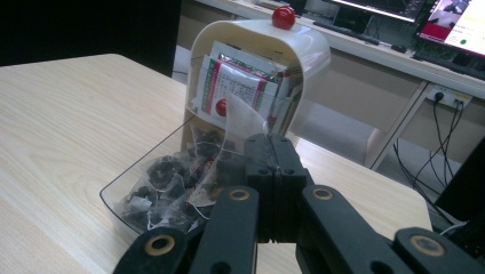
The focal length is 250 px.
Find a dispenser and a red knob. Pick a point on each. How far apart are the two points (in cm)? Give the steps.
Dispenser: at (260, 69), depth ~ 25.3 cm
Red knob: at (283, 16), depth ~ 26.8 cm
Difference in the image plane ~ 6.6 cm
Depth difference = 26.8 - 25.3 = 1.5 cm
Straight-line distance = sqrt(difference in the image plane**2 + depth difference**2) = sqrt(6.6**2 + 1.5**2) = 6.8 cm
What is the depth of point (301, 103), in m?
0.240
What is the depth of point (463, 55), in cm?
148.3
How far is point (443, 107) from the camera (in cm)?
131.4
